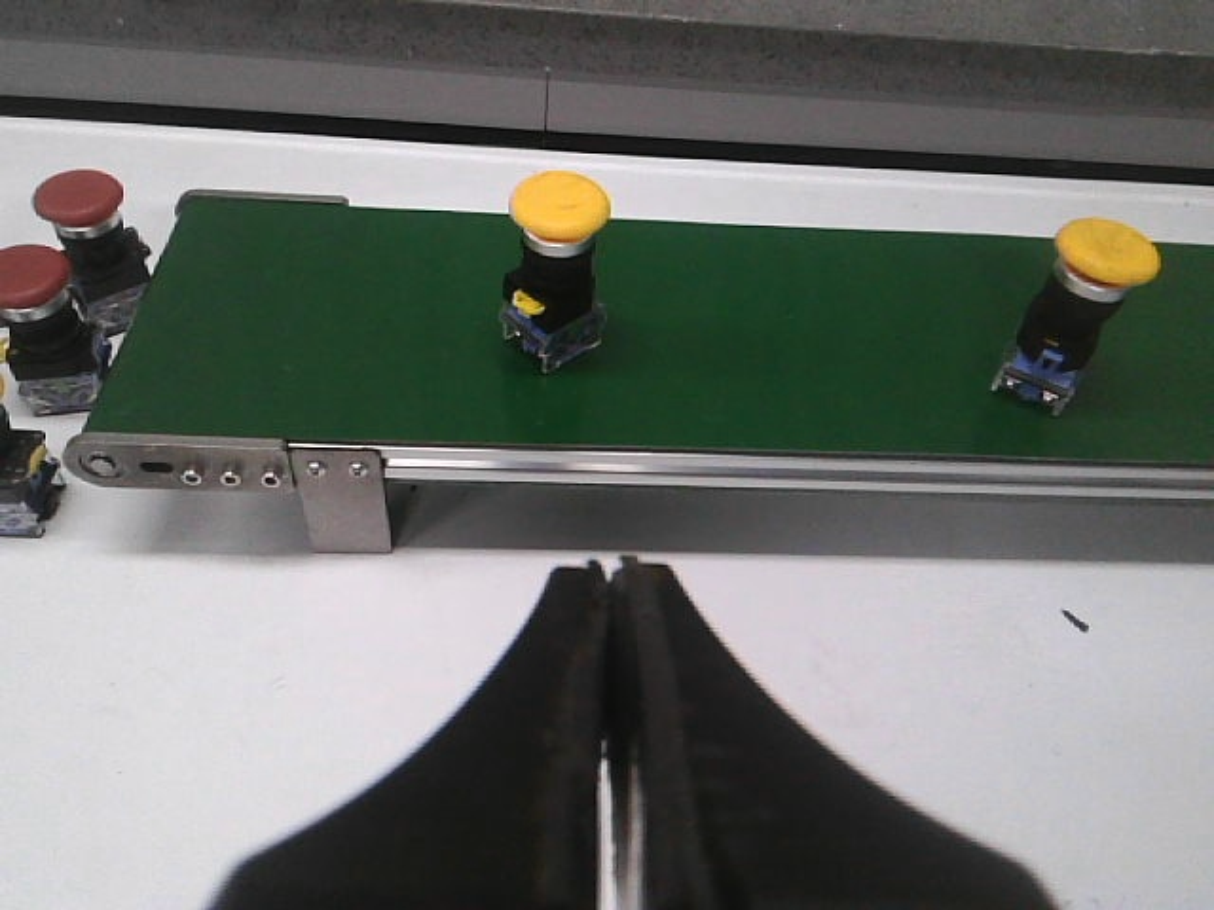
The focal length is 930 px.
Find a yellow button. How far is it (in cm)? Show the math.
Position in the image: (558, 207)
Edge pixels: (511, 206), (609, 206)
Apparent size = 609 − 511 = 98 px
Physical size ≈ 3.6 cm
Depth = focal length × physical size ÷ apparent size = 930 × 3.6 ÷ 98 = 34.2 cm
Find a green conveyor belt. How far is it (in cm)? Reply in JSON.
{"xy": [300, 323], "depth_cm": 39.4}
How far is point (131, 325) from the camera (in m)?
0.385
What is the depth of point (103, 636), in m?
0.366
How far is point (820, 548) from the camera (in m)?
0.425
